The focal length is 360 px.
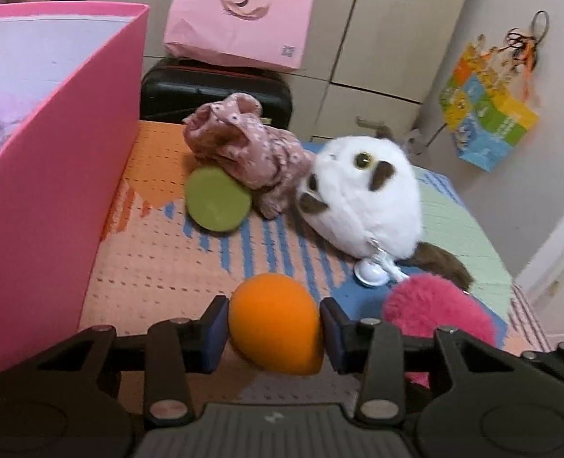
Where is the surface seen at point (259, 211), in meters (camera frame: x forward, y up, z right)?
(0.247, 0.012, -0.015)

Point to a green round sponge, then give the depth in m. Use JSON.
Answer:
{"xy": [217, 206], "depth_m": 0.202}

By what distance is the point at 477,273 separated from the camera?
0.859 ft

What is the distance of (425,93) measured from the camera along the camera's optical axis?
3.436 feet

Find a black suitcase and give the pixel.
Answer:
(215,93)

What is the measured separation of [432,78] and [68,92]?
1.150 m

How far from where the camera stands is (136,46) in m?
0.197

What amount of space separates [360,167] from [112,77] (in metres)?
0.143

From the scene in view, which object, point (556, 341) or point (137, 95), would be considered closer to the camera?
point (137, 95)

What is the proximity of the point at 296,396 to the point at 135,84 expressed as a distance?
226mm

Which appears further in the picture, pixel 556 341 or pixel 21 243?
pixel 556 341

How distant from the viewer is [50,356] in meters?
0.073

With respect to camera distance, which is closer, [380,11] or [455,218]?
[455,218]

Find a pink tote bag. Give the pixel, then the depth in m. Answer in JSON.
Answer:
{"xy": [239, 20], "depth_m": 0.695}

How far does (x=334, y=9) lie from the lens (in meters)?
0.821

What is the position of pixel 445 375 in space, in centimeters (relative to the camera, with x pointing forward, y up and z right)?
(7.3, -3.4, 3.8)

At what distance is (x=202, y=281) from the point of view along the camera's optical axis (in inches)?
7.54

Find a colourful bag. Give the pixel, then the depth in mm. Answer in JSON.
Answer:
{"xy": [494, 122], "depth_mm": 647}

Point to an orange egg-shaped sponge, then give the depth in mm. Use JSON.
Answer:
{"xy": [268, 319], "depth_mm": 136}

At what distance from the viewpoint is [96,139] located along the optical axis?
5.97 inches

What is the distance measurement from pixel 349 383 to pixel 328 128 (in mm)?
1011

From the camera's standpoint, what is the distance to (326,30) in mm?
862

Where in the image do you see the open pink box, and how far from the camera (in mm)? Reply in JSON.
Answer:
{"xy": [27, 237], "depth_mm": 87}
